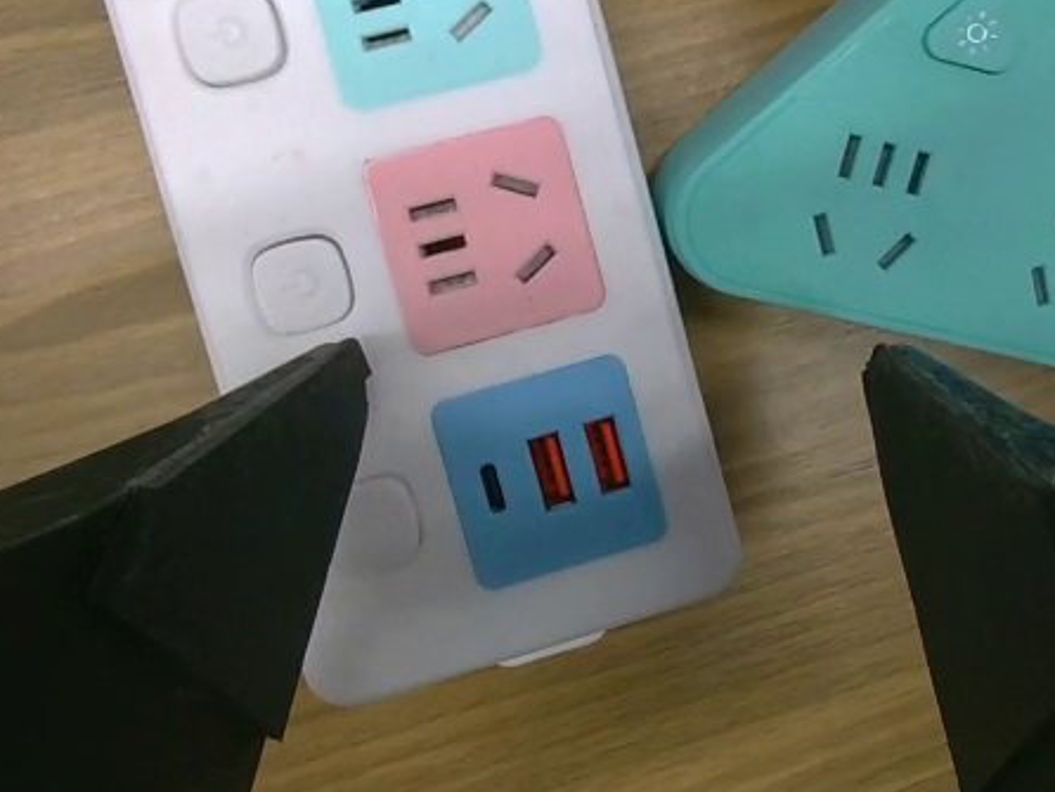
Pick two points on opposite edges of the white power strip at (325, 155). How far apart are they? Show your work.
Physical size: about 7.5 cm
Edge pixels: (166, 202), (613, 71)
Size in the image = sqrt((613 - 166)^2 + (202 - 71)^2) = 466 px
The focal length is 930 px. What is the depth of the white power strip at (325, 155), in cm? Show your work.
Depth = focal length * physical size / size in the image = 930 * 7.5 / 466 = 15.0 cm
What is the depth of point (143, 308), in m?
0.175
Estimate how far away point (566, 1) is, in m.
0.154
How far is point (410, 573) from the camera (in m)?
0.154
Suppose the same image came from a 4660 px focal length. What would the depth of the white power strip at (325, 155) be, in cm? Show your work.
Depth = focal length * physical size / size in the image = 4660 * 7.5 / 466 = 75.0 cm
